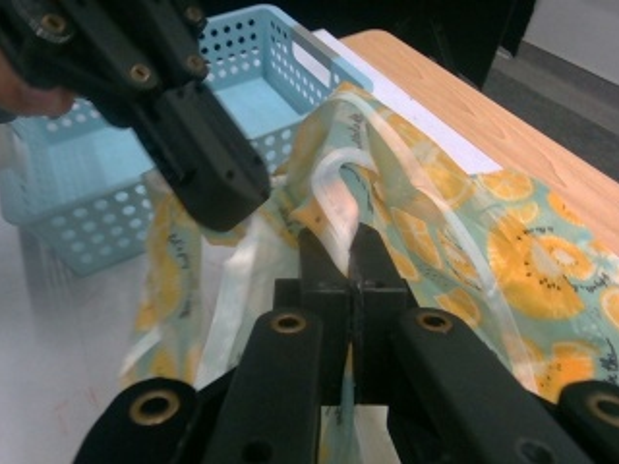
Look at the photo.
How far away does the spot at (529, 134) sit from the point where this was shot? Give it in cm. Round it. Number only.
46
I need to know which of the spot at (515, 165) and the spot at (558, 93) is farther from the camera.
spot at (558, 93)
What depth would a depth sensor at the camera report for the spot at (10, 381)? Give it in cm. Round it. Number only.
28
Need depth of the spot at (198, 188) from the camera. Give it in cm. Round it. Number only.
12
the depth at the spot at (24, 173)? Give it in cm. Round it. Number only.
33
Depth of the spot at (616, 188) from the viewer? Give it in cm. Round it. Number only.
41
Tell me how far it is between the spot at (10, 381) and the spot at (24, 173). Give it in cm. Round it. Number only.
16
